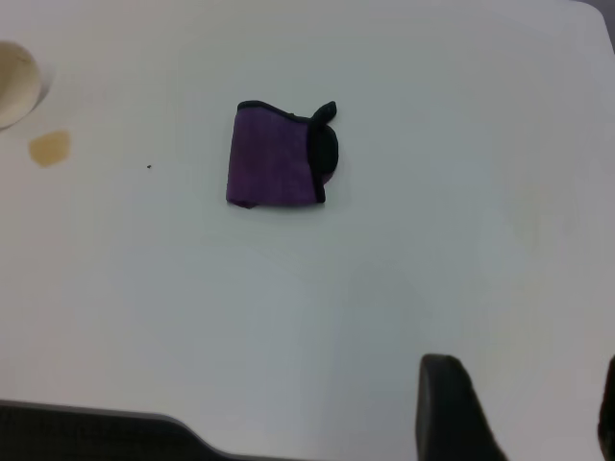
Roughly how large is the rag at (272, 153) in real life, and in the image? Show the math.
True size ≈ 11.4 cm
Endpoints: (230, 153), (339, 155)
Size in pixels = √((339 - 230)² + (155 - 153)²) = 109 px
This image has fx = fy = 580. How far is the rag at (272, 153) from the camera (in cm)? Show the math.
Depth = focal length · true size / size in pixels = 580 · 11.4 / 109 = 60.7 cm
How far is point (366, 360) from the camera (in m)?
0.490
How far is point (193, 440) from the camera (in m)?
0.453
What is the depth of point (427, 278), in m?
0.534
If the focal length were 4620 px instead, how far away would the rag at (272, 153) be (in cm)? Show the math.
Depth = focal length · true size / size in pixels = 4620 · 11.4 / 109 = 483.2 cm
